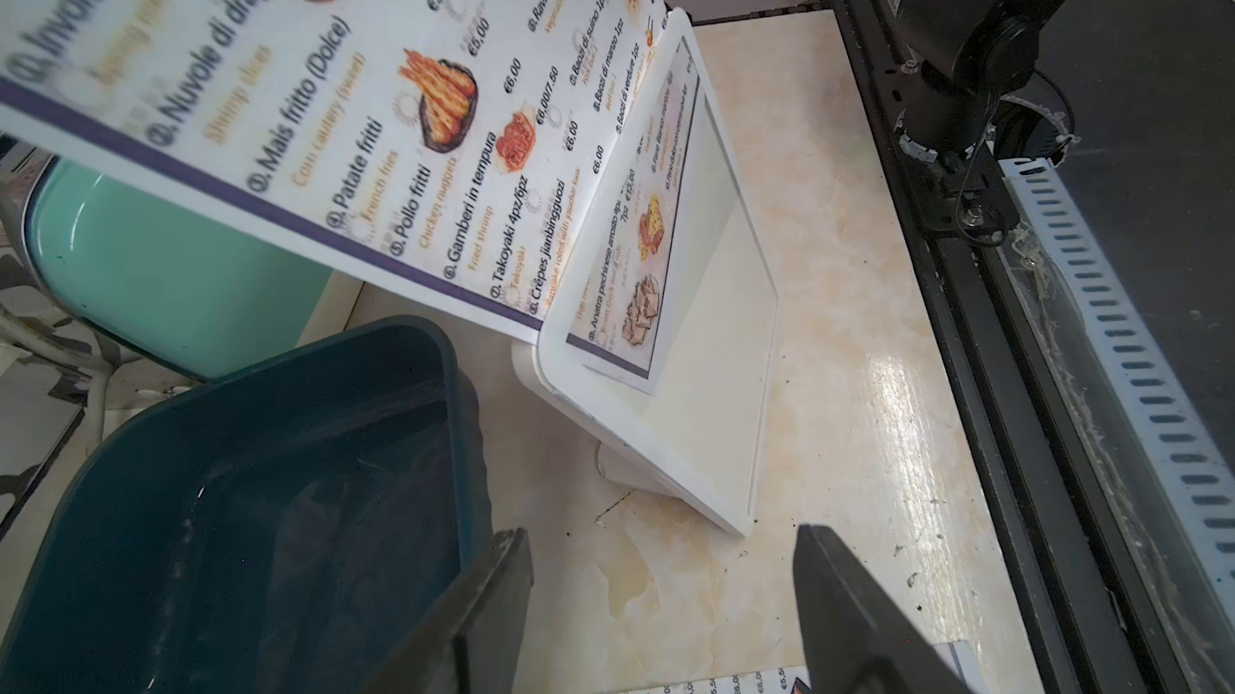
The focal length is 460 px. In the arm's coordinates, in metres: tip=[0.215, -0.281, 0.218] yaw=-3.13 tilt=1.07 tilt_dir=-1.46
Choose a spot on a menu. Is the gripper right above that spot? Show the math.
Menu: at (378, 69)
Where the gripper would land: (717, 602)
Offset right in the picture ~ -0.050 m
Offset up in the picture ~ 0.081 m
Picture right, in the arm's axes = (cos(yaw), sin(yaw)) = (cos(-3.13), sin(-3.13)) = (-1.000, -0.012)
Picture up, in the arm's axes = (-sin(yaw), cos(yaw)) = (0.012, -1.000)
Move = offset right * picture right + offset up * picture up = -0.050 * (-1.000, -0.012) + 0.081 * (0.012, -1.000) = (0.051, -0.080) m
Goal = tip + move = (0.215, -0.281) + (0.051, -0.080) = (0.266, -0.361) m
Length of the move = sqrt(0.051**2 + (-0.080)**2) = 0.095 m
Lined up (within 0.02 m)? 0.095 >= 0.02, so no
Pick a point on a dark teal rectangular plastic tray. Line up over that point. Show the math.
Dark teal rectangular plastic tray: at (273, 520)
Where the gripper would land: (717, 602)
Offset right in the picture ~ -0.310 m
Offset up in the picture ~ 0.048 m
Picture right, in the arm's axes = (cos(yaw), sin(yaw)) = (cos(-3.13), sin(-3.13)) = (-1.000, -0.012)
Picture up, in the arm's axes = (-sin(yaw), cos(yaw)) = (0.012, -1.000)
Move = offset right * picture right + offset up * picture up = -0.310 * (-1.000, -0.012) + 0.048 * (0.012, -1.000) = (0.311, -0.044) m
Goal = tip + move = (0.215, -0.281) + (0.311, -0.044) = (0.526, -0.325) m
Length of the move = sqrt(0.311**2 + (-0.044)**2) = 0.314 m
Lined up before the move (within 0.02 m)? 0.314 >= 0.02, so no
